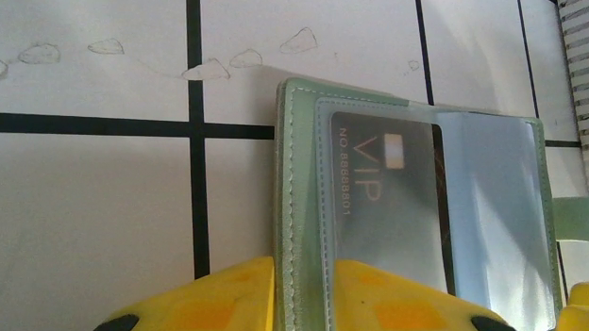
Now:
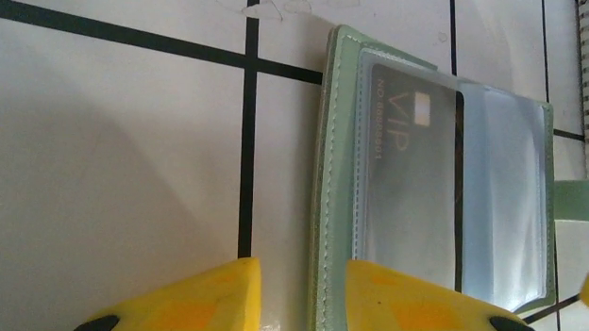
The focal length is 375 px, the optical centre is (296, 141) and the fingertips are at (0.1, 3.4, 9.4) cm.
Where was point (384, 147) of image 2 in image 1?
[353, 201]
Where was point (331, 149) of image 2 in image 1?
[291, 214]
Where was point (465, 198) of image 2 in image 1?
[454, 238]
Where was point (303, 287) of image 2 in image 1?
out of view
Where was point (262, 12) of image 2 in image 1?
[206, 72]
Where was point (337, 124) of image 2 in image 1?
[295, 186]
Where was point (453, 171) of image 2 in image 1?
[437, 212]
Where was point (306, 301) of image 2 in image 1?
out of view
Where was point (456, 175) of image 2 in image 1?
[440, 216]
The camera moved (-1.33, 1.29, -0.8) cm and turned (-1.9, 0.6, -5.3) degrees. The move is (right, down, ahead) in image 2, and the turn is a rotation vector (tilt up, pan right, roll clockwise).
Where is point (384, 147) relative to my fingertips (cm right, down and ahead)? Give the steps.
Same point in image 1: (353, 201)
Lens distortion: small
Corrected for the turn = (353, 201) rotated by (1.9, -0.6, 5.3) degrees = (344, 193)
Shift in y = 193 - 147 = 46 px
Pixels from centre = 193 - 141 = 52 px
Depth = (focal length · move down - pixels from centre · move ahead) / shift = (375 · 1.29 - 52 · (-0.8)) / 46 = (483.75 - (-41.6)) / 46 = 525.35 / 46 = 11.4 cm
Right of the camera = (x - centre x) · depth / focal length = (384 - 296) · 11.4 / 375 = 2.7 cm
Down from the camera = (y - centre y) · depth / focal length = (147 - 141) · 11.4 / 375 = 0.2 cm
Offset = (right, down, depth) - fingertips = (2.7, 0.2, 11.4) - (0.1, 3.4, 9.4) = (2.6, -3.2, 2.0) cm
Would closing now pinch that exact spot? no
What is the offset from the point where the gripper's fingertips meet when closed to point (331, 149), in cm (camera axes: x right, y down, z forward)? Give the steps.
Same point in image 1: (291, 214)
Lens distortion: small
Corrected for the turn = (291, 214) rotated by (1.9, -0.6, 5.3) degrees = (281, 200)
Shift in y = 200 - 149 = 51 px
Pixels from centre = 200 - 141 = 59 px
Depth = (focal length · move down - pixels from centre · move ahead) / shift = (375 · 1.29 - 59 · (-0.8)) / 51 = (483.75 - (-47.2)) / 51 = 530.95 / 51 = 10.4 cm
Right of the camera = (x - centre x) · depth / focal length = (331 - 296) · 10.4 / 375 = 1.0 cm
Down from the camera = (y - centre y) · depth / focal length = (149 - 141) · 10.4 / 375 = 0.2 cm
Offset = (right, down, depth) - fingertips = (1.0, 0.2, 10.4) - (0.1, 3.4, 9.4) = (0.9, -3.2, 1.0) cm
Would closing now pinch that exact spot? no
